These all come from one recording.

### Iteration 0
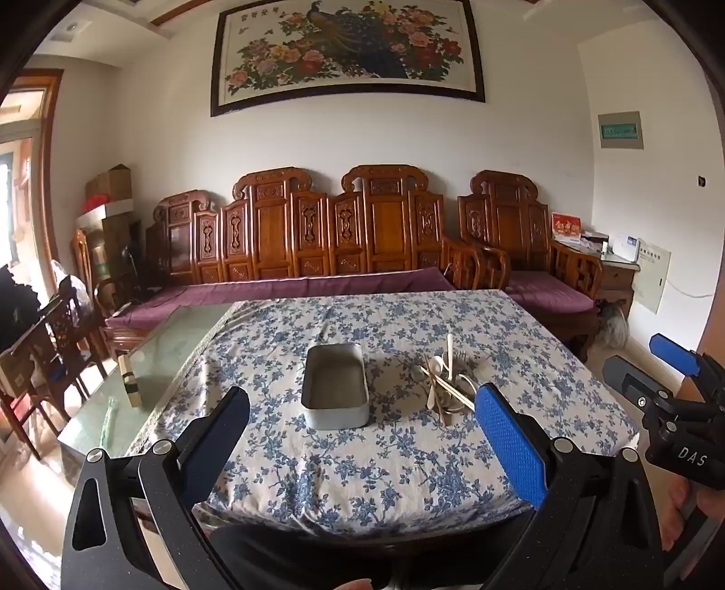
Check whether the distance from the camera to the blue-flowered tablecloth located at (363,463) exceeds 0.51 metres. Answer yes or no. no

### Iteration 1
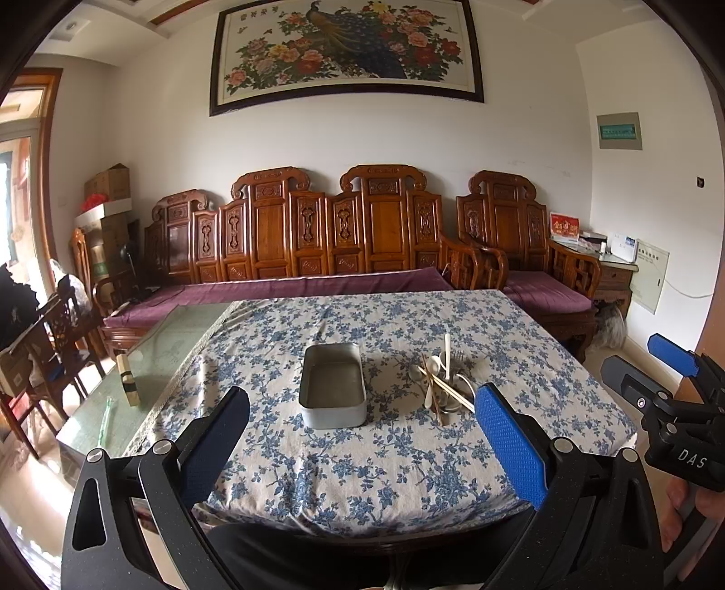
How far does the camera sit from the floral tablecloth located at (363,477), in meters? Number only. 0.378

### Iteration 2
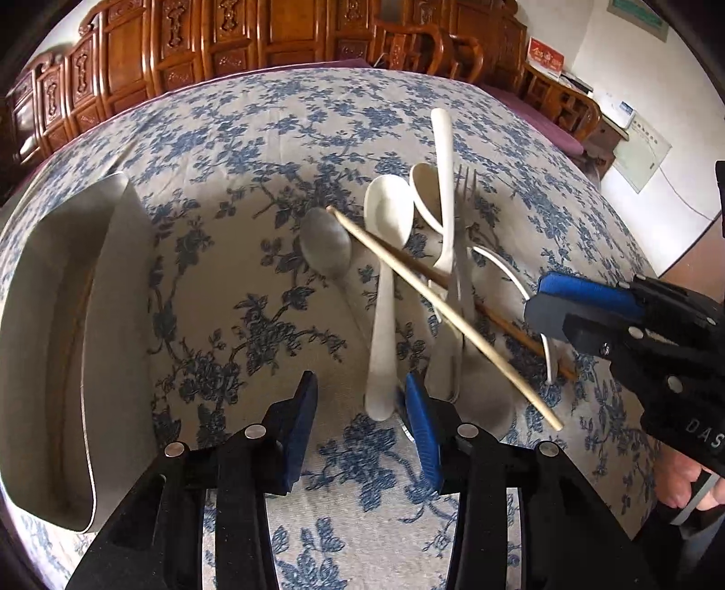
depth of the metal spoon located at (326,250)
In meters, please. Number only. 0.164
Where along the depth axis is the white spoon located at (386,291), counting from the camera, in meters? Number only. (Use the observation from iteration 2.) 0.152

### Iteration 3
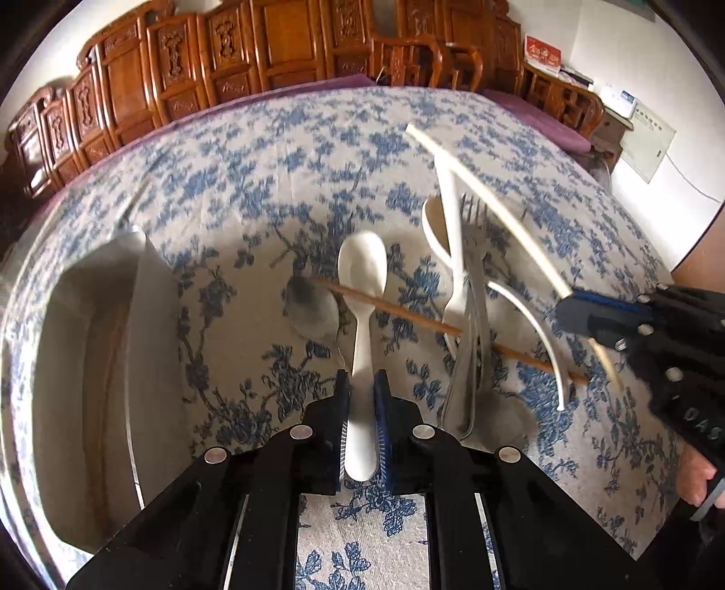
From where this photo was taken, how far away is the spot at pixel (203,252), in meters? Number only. 0.203
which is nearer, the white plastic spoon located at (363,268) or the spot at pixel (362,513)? spot at pixel (362,513)

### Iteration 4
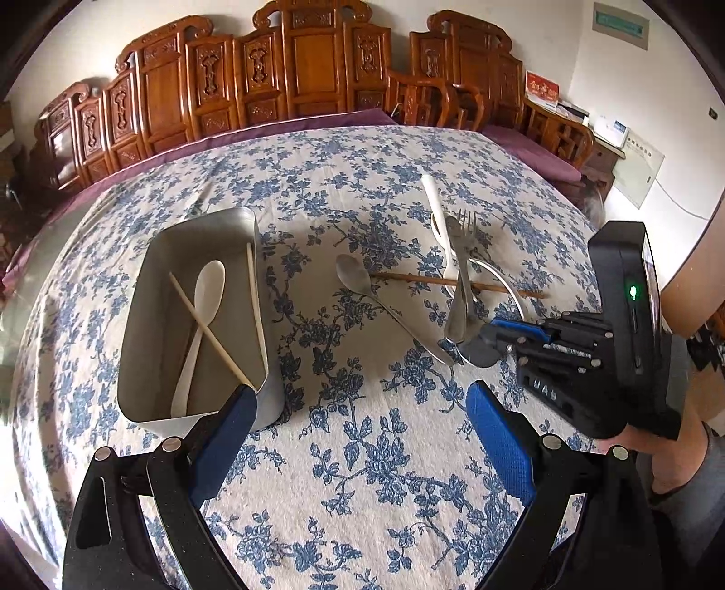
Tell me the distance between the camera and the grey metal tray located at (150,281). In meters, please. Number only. 0.213
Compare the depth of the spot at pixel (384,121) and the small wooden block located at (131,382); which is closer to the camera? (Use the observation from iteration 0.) small wooden block located at (131,382)
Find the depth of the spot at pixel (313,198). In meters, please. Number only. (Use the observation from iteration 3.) 0.235
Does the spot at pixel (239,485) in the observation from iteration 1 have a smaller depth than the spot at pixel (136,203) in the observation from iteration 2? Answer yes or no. no
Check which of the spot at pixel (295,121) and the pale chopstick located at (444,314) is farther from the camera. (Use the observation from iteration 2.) spot at pixel (295,121)
